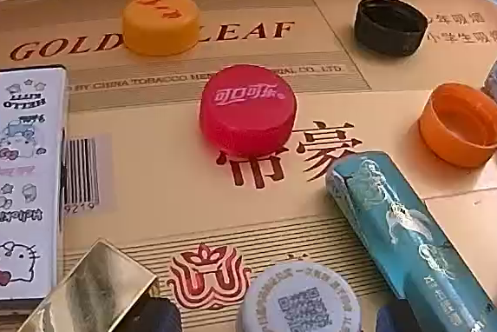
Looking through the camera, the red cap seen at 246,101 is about 6.3 inches away.
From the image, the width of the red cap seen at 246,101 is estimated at 1.1 inches.
